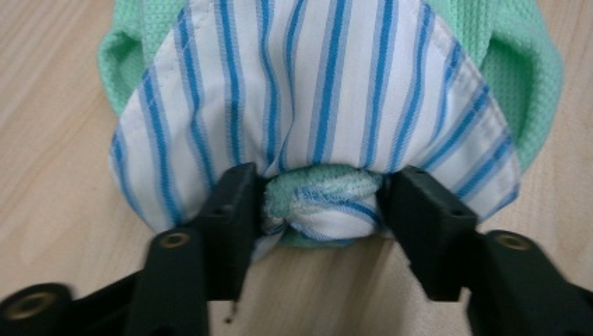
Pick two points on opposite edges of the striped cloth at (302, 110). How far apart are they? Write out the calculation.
Actual size ≈ 10.6 cm
Edge pixels: (120, 117), (496, 103)
Size in the image = √((496 − 120)² + (117 − 103)²) = 376 px
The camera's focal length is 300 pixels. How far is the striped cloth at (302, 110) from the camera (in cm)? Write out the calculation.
Distance from the camera = focal length × actual size ÷ size in the image = 300 × 10.6 ÷ 376 = 8.5 cm
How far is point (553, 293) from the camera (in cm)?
5.2
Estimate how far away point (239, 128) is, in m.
0.091
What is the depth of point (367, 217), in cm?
8.8
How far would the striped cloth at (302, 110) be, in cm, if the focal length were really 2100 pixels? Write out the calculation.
Distance from the camera = focal length × actual size ÷ size in the image = 2100 × 10.6 ÷ 376 = 59.2 cm
